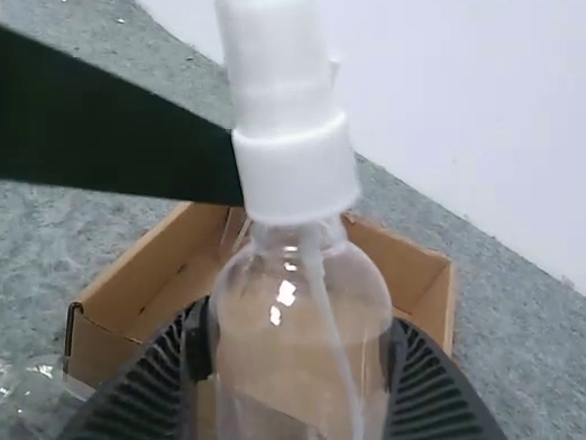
Find the depth of the cardboard box seen at (126, 289). Reply in plain English.
Answer:
That's 0.258 m.
Do you think pixel (205, 86) or pixel (303, 101) is closer to the camera? Reply in plain English.
Answer:
Pixel (303, 101), by the look of it.
Please determine whether pixel (492, 372) is closer to the camera than pixel (172, 395). Reply YES or NO.
Answer:
NO.
Compute the norm of the vector from pixel (492, 372) to the cardboard box seen at (126, 289). Reply in plain English.
Answer:
Best guess: 0.227 m.
Who's closer to the camera, pixel (52, 228) or pixel (543, 248)? Reply in plain English.
Answer:
The nearer one is pixel (52, 228).
Quick one: depth of pixel (28, 230)? Reply in plain English.
Answer:
0.295 m or so.
How distant is pixel (205, 86) from pixel (303, 101)? Reply in plain English.
Answer:
Just about 0.439 m.
Estimate, in the real 3D scene, the distance from pixel (172, 395) to pixel (28, 230). Reply in plain English.
Answer:
Approximately 0.237 m.
